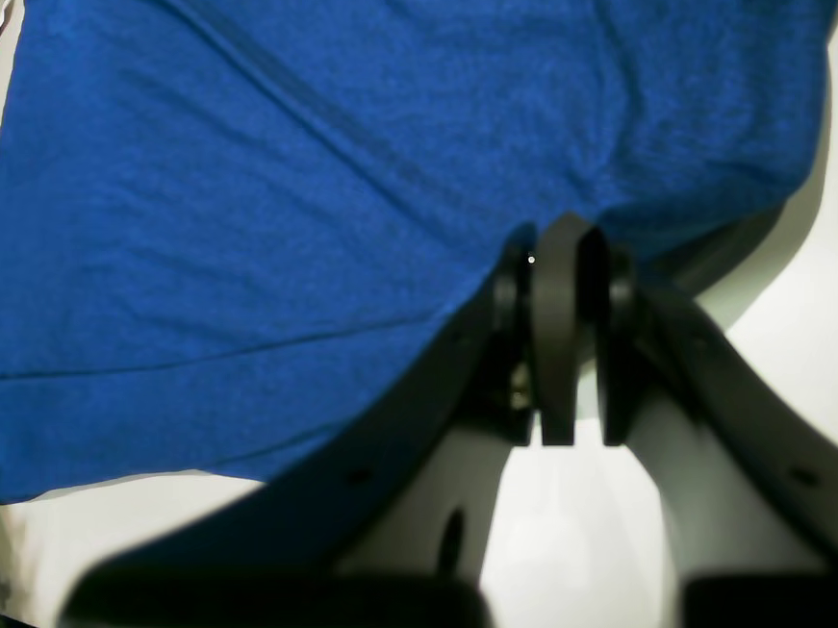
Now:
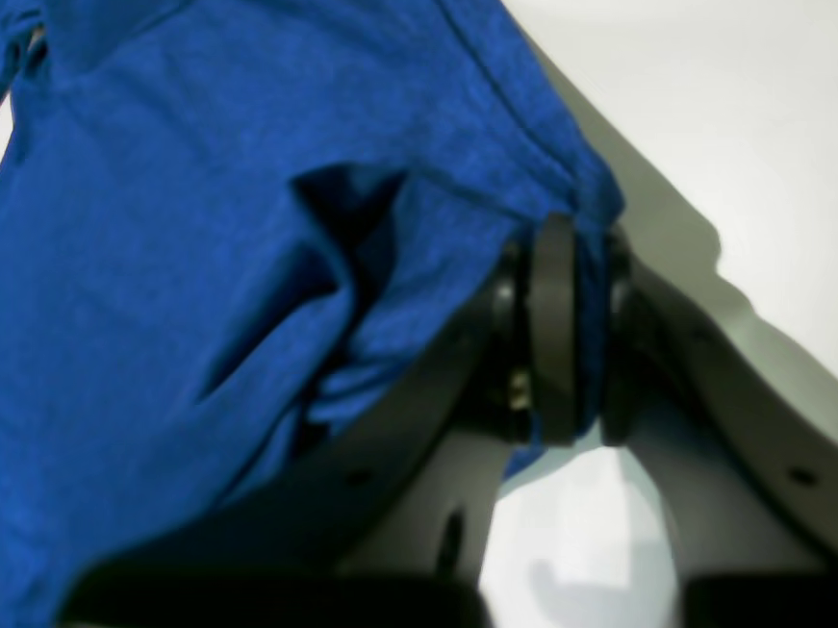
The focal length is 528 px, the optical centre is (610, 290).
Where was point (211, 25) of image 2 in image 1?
out of view
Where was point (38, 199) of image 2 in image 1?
out of view
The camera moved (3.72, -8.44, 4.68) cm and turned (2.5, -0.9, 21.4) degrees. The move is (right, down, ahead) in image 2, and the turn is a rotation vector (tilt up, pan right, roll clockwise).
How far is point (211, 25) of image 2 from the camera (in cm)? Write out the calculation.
Match in image 1: out of view, so can't triangulate
Depth by eye ≈ 15.9 cm
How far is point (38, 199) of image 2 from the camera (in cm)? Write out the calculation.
Match in image 1: out of view, so can't triangulate
Depth by eye ≈ 17.9 cm
